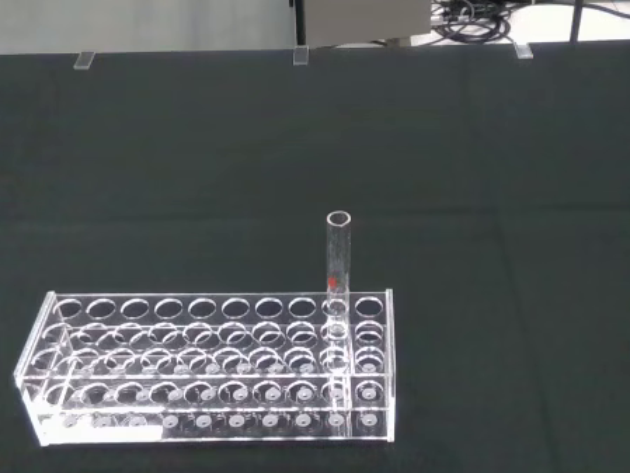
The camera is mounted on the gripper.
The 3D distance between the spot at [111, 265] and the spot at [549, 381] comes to 38.4 centimeters.
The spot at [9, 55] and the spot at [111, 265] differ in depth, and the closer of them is the spot at [111, 265].
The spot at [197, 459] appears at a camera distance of 59.9 centimeters.
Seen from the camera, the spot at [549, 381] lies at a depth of 64.1 centimeters.
